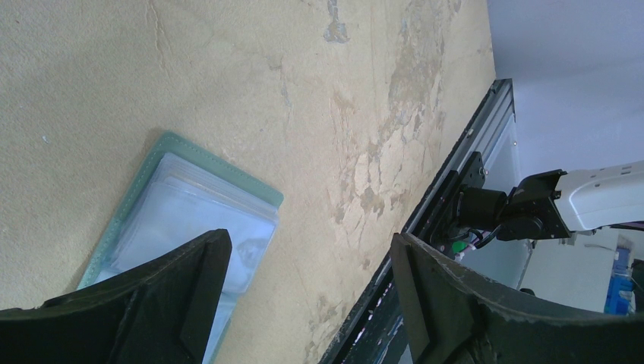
Q: Depth to the surface at [9, 239], please. (in millimeters) Number only.
A: 153
Q: Can you tell me whether the surface at [240, 23] or the surface at [61, 32] is closer to the camera?
A: surface at [61, 32]
Q: Give the depth of the surface at [376, 342] relative to the camera. (in millimeters) Number only.
A: 401
Q: For this image, determine the depth of the surface at [525, 111]. (in millimeters) Number only.
A: 658
Q: I need to know: is the surface at [419, 33] nearer the camera than the surface at [609, 328] is?
A: no
Q: Measure how far the surface at [609, 328] and the surface at [376, 342] are from each other. (in millimeters) Number only.
A: 403
